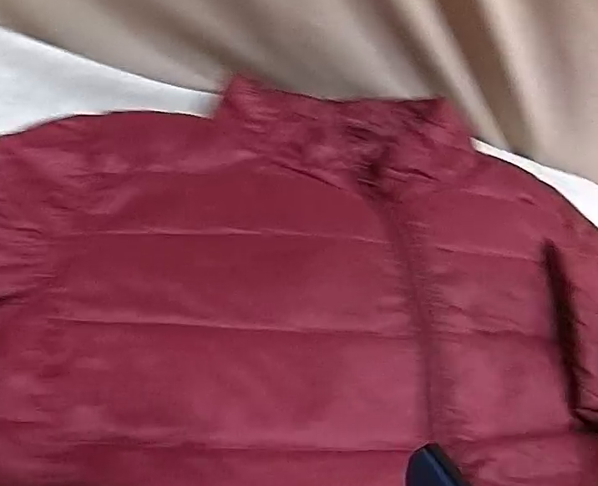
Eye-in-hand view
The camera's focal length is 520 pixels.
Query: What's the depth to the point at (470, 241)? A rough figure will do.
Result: About 299 mm.
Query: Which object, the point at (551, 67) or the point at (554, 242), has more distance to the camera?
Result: The point at (551, 67).
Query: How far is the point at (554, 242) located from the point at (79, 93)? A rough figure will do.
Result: About 338 mm.
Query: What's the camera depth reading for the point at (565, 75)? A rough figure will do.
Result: About 391 mm.
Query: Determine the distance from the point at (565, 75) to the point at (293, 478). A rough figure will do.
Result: About 394 mm.
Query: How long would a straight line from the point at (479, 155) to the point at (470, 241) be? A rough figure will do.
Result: About 94 mm.
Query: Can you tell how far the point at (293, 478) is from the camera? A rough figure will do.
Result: About 176 mm.
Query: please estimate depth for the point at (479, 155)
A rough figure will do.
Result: About 363 mm.
